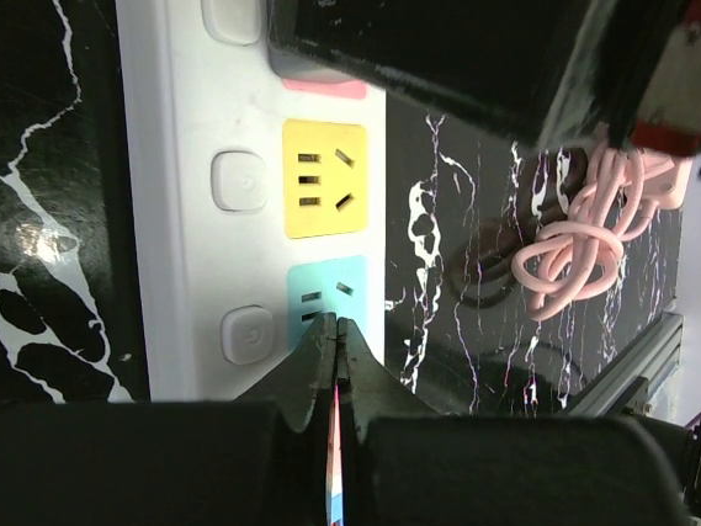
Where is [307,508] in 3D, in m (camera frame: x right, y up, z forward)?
(-0.006, -0.032, 0.062)

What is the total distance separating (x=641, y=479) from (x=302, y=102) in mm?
122

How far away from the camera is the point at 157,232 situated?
11.8cm

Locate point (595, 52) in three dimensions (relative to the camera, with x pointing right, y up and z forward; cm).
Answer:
(2.9, 2.5, 5.7)

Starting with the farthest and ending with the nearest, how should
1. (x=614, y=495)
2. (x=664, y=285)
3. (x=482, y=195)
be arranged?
1. (x=664, y=285)
2. (x=482, y=195)
3. (x=614, y=495)

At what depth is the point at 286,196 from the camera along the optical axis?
13.4 centimetres

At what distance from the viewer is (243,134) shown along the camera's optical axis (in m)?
0.122

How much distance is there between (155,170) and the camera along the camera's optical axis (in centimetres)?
11.5

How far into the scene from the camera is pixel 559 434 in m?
0.034

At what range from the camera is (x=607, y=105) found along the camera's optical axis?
67mm

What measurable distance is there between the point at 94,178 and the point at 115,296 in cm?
3.4

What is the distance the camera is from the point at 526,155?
1.008 ft

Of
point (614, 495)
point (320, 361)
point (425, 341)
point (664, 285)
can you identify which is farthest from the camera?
point (664, 285)

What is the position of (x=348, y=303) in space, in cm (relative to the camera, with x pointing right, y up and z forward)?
(-0.1, -1.3, 15.8)

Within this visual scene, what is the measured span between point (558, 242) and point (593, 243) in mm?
23

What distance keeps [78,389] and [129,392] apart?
0.58 inches

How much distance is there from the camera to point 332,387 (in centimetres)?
9.6

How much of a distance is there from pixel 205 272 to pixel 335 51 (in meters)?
0.061

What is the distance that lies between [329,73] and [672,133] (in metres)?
0.083

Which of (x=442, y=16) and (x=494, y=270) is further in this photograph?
(x=494, y=270)

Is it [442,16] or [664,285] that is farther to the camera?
[664,285]

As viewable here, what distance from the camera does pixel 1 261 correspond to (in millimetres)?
116

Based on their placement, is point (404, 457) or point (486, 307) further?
point (486, 307)
